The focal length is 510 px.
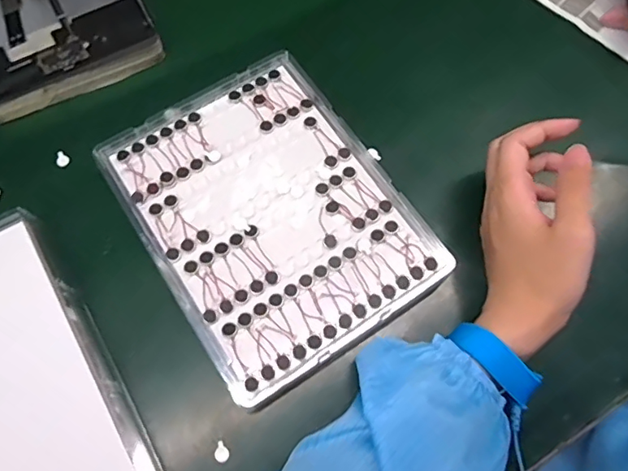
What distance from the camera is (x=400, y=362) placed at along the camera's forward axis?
297 mm

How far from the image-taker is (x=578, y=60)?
438mm

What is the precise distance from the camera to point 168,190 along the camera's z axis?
360 mm

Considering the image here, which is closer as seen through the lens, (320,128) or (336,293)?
(336,293)

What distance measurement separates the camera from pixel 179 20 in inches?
18.39

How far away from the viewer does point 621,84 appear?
433 millimetres

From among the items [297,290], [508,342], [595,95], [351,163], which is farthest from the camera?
[595,95]

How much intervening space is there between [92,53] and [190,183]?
152 millimetres

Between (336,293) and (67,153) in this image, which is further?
(67,153)

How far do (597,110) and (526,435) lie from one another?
26.5 cm

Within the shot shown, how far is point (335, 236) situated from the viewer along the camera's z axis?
0.354m

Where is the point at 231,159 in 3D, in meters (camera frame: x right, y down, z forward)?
(-0.060, -0.056, 0.370)

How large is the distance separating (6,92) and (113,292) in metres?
0.187

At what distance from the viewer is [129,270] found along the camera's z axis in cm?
37.1

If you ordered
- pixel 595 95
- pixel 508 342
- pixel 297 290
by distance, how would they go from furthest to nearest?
pixel 595 95 → pixel 297 290 → pixel 508 342

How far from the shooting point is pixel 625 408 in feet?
1.170

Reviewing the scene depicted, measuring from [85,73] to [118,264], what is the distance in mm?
165

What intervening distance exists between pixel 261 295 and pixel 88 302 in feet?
0.401

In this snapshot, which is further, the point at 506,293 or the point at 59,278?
the point at 59,278

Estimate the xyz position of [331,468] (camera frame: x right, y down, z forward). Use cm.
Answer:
(0.9, 12.6, 27.6)

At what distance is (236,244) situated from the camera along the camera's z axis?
0.349 metres

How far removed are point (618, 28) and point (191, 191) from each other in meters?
0.379

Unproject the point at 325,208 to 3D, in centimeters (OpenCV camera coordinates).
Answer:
(0.8, -1.9, 36.0)
